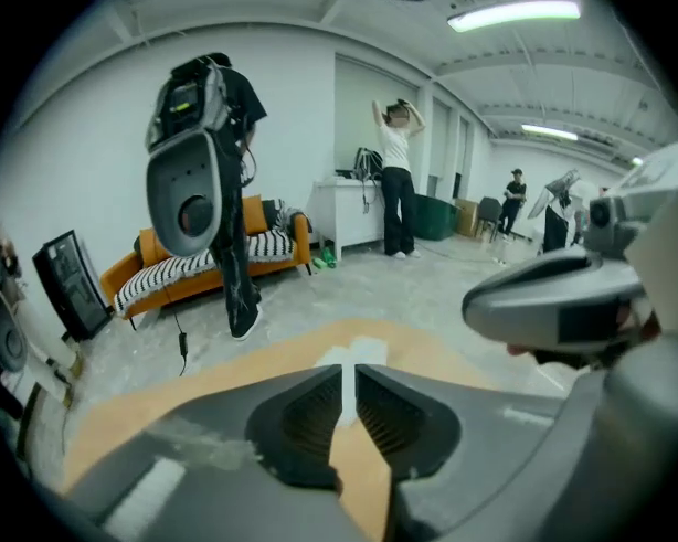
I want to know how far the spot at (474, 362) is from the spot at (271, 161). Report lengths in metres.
approximately 2.221 m

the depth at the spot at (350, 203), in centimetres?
approximately 149.9 cm

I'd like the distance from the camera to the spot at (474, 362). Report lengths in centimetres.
approximately 62.6 cm

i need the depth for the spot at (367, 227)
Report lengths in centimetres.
approximately 170.1 cm

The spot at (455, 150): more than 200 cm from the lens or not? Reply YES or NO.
YES

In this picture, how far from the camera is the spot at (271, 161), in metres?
approximately 1.446 m

